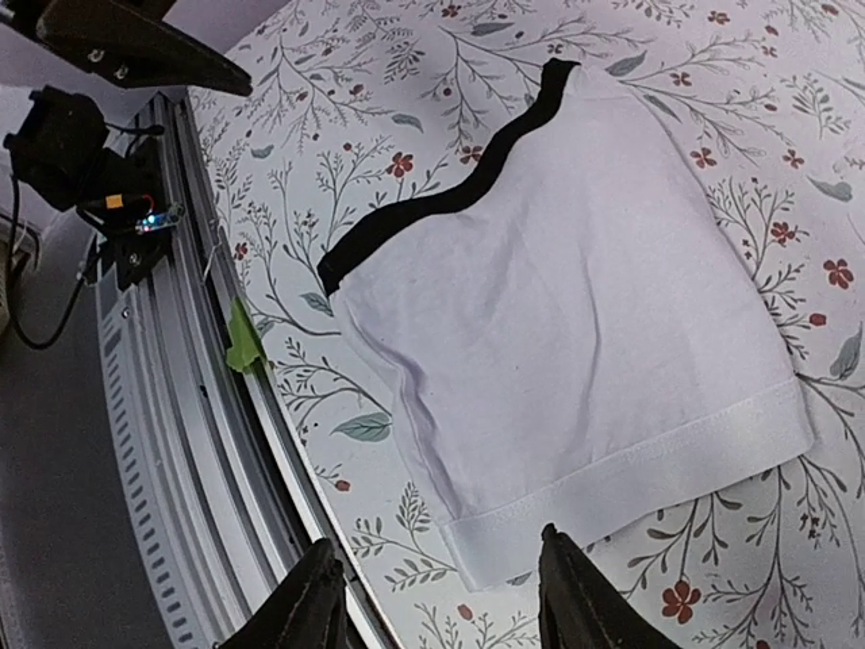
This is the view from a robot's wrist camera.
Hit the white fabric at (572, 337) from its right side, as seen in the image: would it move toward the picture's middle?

yes

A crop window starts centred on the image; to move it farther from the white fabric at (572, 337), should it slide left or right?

left

